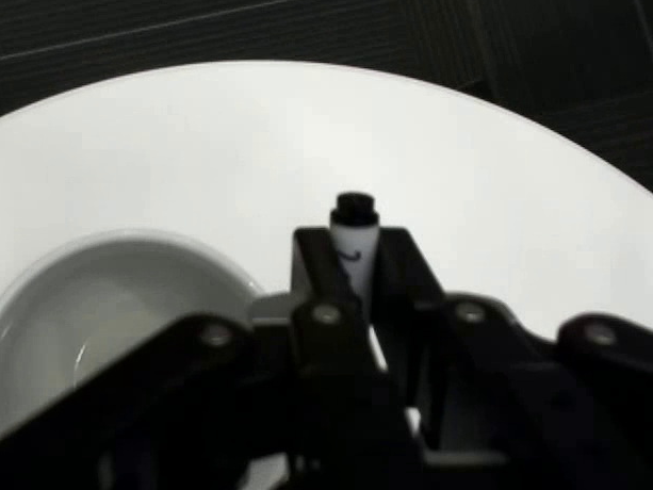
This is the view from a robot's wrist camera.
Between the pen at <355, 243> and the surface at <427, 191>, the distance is nine inches.
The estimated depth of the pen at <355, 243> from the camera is six inches.
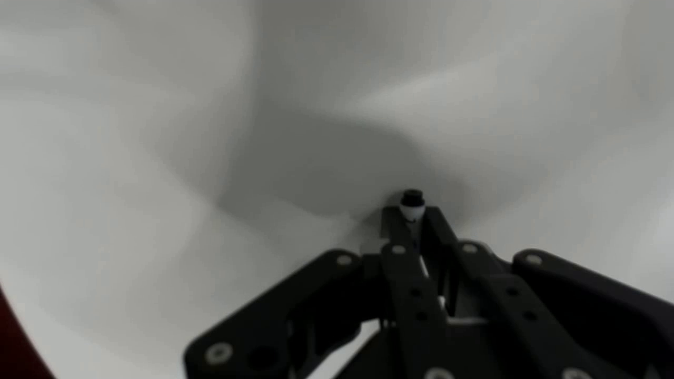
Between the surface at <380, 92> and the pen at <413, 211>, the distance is two inches.
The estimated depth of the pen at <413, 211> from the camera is six inches.
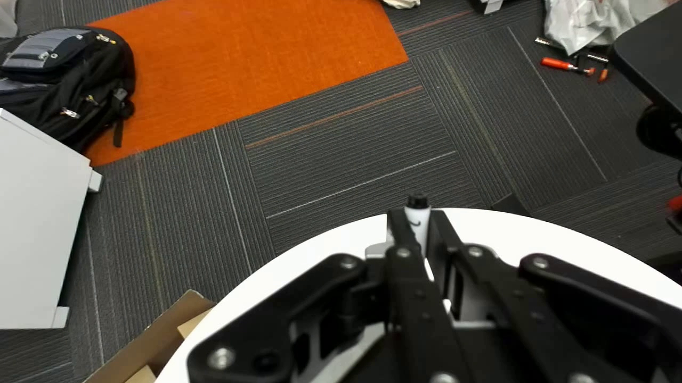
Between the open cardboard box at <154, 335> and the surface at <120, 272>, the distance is thirteen inches.
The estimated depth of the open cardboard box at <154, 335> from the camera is thirty-three inches.
